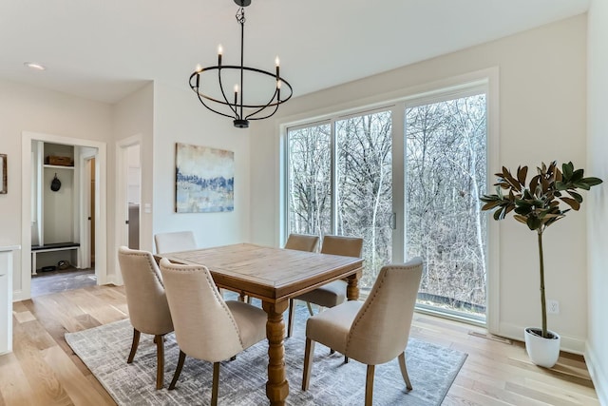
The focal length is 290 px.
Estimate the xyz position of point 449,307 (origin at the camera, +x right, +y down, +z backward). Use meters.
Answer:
(1.56, 1.12, -3.12)

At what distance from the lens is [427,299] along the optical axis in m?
3.28

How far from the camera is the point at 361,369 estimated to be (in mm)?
2145

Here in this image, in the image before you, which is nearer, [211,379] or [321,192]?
[211,379]

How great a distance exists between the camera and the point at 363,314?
1585 mm

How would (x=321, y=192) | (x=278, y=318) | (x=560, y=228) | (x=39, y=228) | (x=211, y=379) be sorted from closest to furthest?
(x=278, y=318)
(x=211, y=379)
(x=560, y=228)
(x=321, y=192)
(x=39, y=228)

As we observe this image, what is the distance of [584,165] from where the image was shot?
2.34 metres

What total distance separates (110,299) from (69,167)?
3155mm

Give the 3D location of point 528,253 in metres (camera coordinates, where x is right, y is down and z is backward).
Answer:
(1.98, 0.44, -2.56)

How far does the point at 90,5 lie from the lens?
2244 millimetres

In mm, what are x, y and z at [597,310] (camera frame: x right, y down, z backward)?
(2040, 747, -2025)

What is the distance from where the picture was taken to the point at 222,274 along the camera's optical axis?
1.87 meters

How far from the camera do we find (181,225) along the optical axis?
155 inches

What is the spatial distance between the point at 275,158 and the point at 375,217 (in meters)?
1.85

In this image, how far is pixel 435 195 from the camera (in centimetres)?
316

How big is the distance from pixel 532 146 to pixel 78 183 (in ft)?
22.8

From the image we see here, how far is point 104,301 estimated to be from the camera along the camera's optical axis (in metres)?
3.60

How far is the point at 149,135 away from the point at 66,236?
3558mm

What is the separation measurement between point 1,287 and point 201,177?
2339 millimetres

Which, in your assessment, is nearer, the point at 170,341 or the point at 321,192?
the point at 170,341

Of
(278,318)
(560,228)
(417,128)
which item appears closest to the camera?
(278,318)

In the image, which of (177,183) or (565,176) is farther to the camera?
(177,183)

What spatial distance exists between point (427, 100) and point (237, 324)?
2.94m
